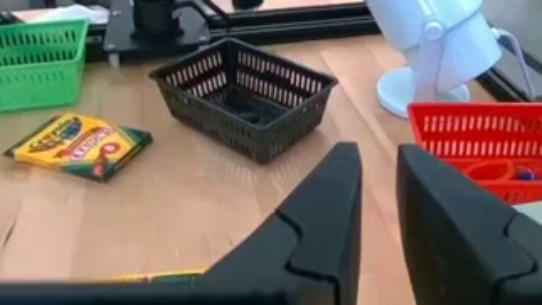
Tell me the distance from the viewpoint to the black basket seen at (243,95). 23.7 in.
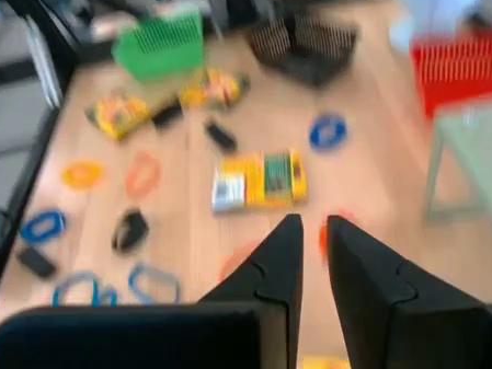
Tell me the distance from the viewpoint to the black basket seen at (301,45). 24.4 in.
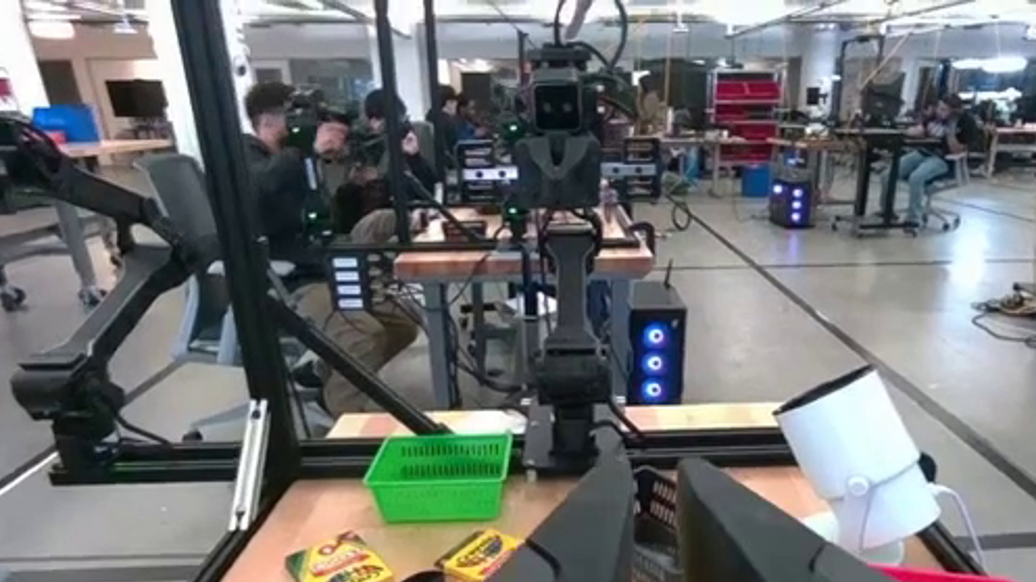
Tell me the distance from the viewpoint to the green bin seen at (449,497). 28.9 in.
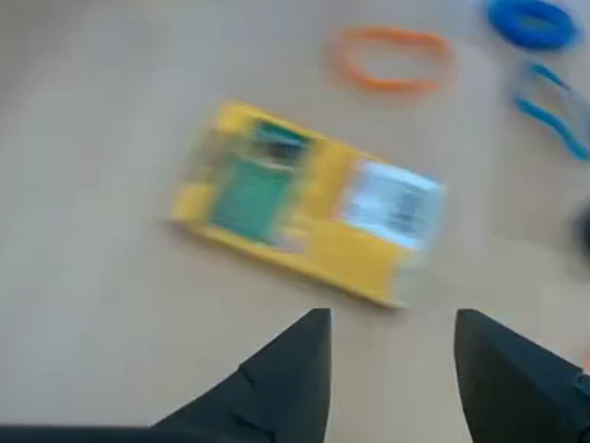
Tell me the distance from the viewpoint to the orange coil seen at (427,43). 11.8 in.
